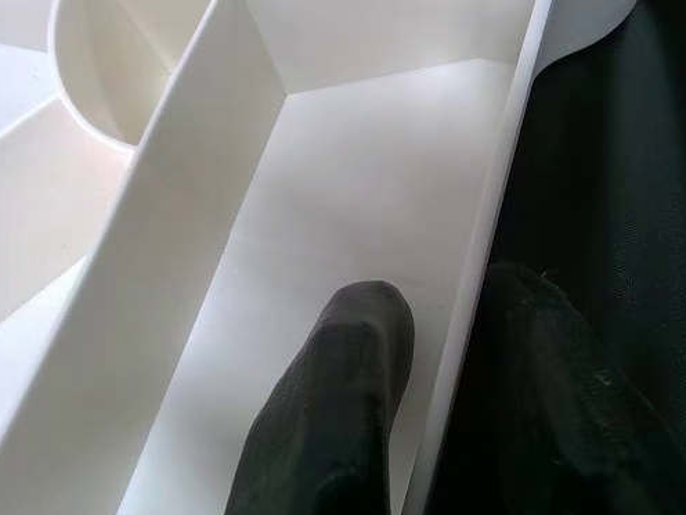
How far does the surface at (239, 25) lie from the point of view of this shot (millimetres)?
135 millimetres from the camera.
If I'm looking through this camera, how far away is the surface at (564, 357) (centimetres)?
That's 6.4 centimetres.
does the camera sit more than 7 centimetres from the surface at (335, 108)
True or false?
True.
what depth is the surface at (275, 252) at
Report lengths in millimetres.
Around 134 millimetres.
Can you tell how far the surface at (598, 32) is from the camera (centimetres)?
Roughly 13.0 centimetres from the viewpoint.
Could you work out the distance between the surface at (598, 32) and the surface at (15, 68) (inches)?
I'd say 6.7 inches.
